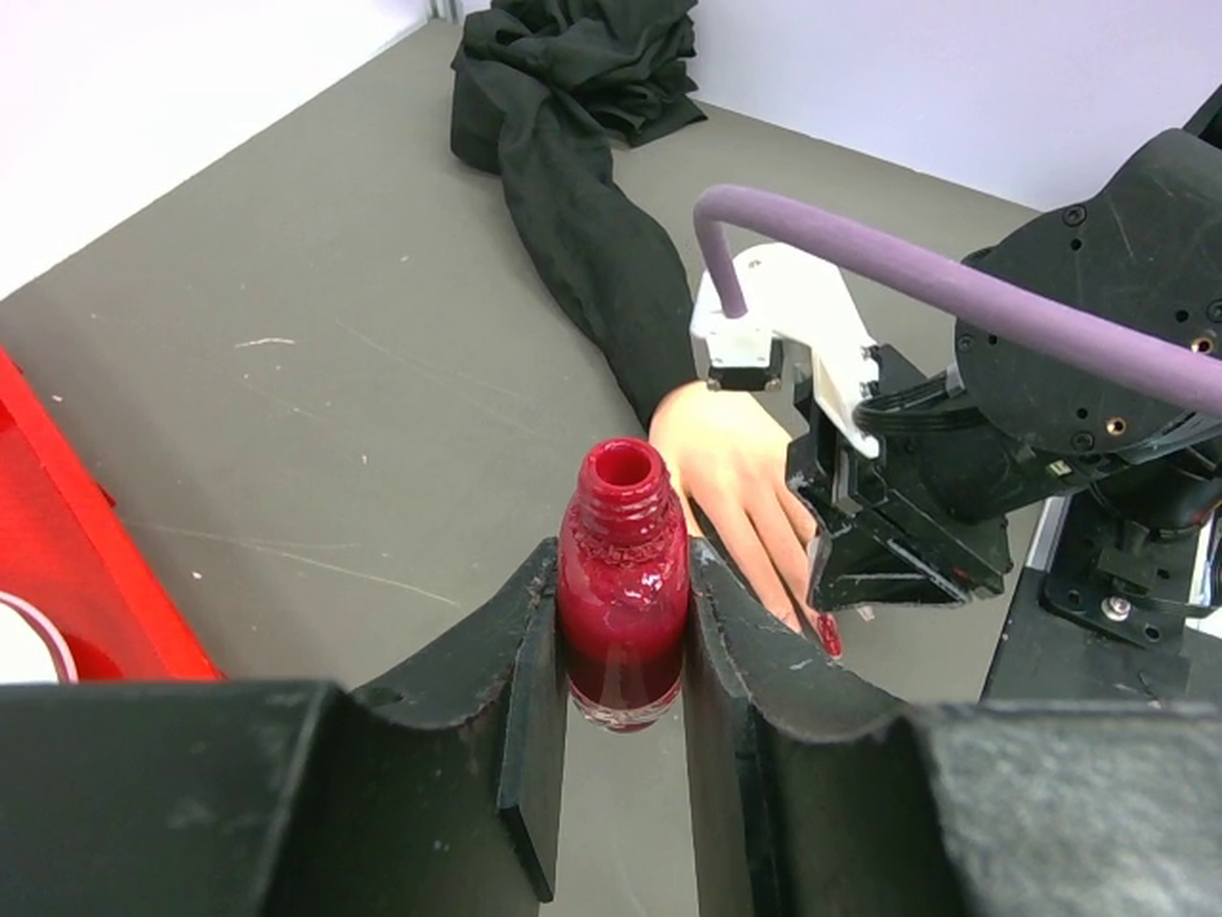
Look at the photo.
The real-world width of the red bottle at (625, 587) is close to 1.9 centimeters.
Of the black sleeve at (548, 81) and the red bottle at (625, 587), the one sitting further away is the black sleeve.
